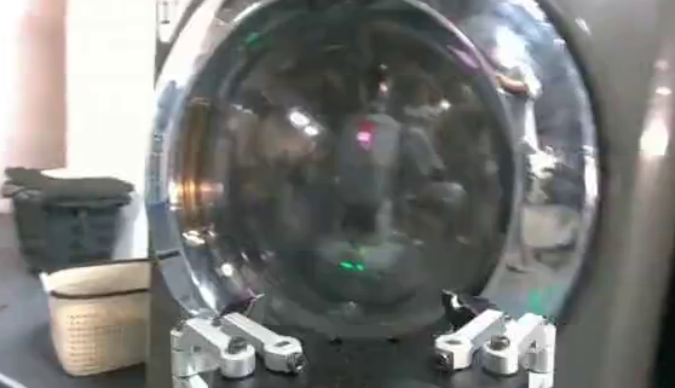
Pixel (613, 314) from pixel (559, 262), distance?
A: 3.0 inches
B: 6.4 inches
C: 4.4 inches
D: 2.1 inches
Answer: A
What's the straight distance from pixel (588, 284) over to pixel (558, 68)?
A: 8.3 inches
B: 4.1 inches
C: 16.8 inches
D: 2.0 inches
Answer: A
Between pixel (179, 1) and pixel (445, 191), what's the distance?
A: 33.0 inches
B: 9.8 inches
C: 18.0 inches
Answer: C
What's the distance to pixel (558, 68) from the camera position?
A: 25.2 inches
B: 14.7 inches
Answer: B
